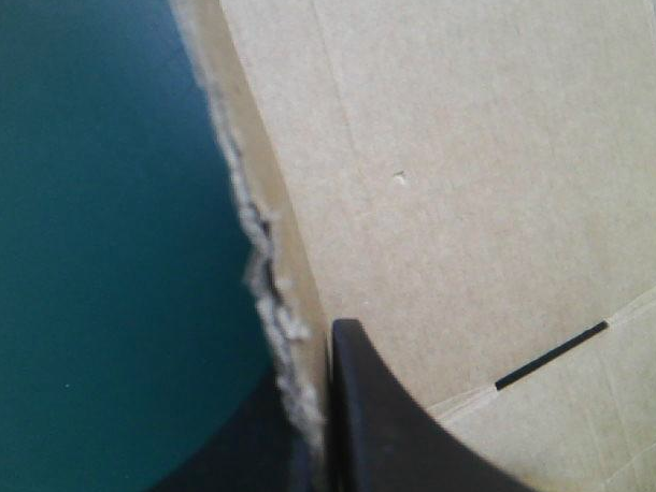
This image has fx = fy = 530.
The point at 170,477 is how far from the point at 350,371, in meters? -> 0.036 meters
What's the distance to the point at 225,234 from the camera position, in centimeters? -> 23.6 centimeters
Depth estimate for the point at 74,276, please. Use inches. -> 9.3 inches
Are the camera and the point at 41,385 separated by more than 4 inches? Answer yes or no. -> yes
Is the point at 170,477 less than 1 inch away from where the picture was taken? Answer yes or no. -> no
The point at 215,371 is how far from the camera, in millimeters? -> 244 millimeters
